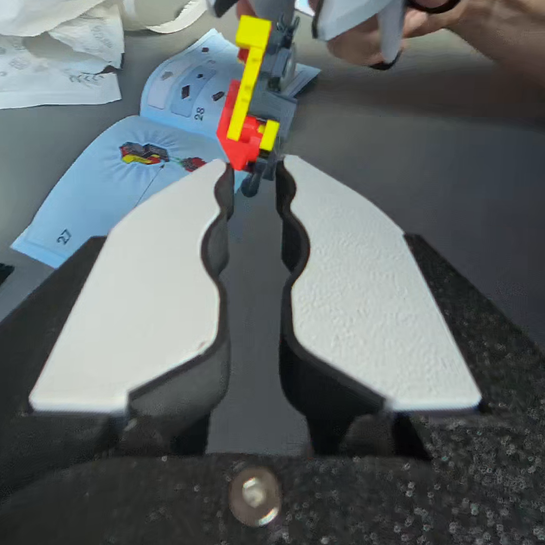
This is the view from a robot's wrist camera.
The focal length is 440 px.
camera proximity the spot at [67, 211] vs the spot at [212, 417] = the spot at [212, 417]
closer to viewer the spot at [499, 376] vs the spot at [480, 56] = the spot at [499, 376]
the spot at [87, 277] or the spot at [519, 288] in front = the spot at [87, 277]
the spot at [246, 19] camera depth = 10.3 cm
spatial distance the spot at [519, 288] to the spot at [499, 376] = 21.4 cm
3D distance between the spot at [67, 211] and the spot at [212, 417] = 14.7 cm
